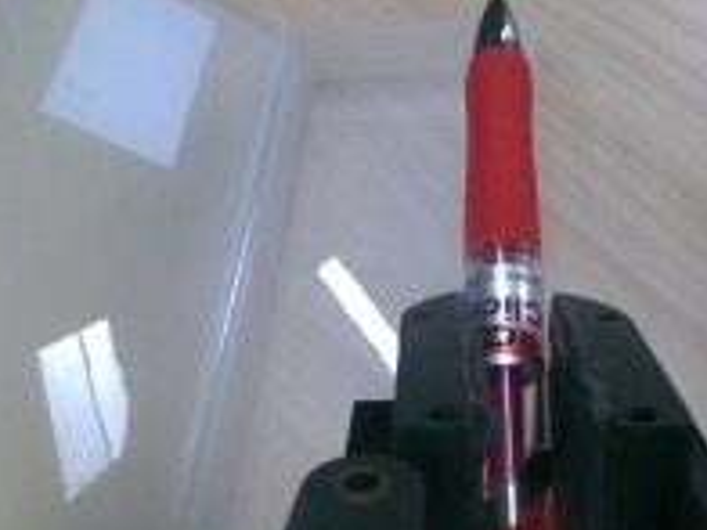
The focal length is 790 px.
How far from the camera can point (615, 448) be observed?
71mm

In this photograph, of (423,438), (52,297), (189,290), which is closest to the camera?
(423,438)

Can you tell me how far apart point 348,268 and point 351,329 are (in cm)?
1.9

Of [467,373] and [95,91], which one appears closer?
[467,373]

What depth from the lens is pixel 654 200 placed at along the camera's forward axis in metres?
0.204

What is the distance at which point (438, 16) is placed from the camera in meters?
0.263

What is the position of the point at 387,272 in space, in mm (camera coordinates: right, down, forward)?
(10, 2, 206)

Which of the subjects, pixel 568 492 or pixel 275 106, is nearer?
pixel 568 492

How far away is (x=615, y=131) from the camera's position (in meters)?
0.220

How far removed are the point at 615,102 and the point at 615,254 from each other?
2.15 inches

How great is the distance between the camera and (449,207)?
0.706ft

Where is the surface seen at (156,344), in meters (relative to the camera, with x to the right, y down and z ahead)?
(-0.044, 0.018, 0.182)

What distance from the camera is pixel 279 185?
0.224 m

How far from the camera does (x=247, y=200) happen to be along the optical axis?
213 mm

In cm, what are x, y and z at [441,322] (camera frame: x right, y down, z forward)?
(1.1, 0.7, 9.5)

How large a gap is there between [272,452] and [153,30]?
0.378 ft

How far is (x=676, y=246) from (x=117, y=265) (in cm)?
13.6

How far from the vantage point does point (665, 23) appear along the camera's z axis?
24.1 cm

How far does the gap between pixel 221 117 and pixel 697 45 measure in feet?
0.471

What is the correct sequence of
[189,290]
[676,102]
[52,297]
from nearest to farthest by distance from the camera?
[52,297] < [189,290] < [676,102]

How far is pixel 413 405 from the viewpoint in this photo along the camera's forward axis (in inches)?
3.07

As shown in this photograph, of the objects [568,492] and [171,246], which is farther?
[171,246]

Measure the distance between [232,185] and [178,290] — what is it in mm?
35
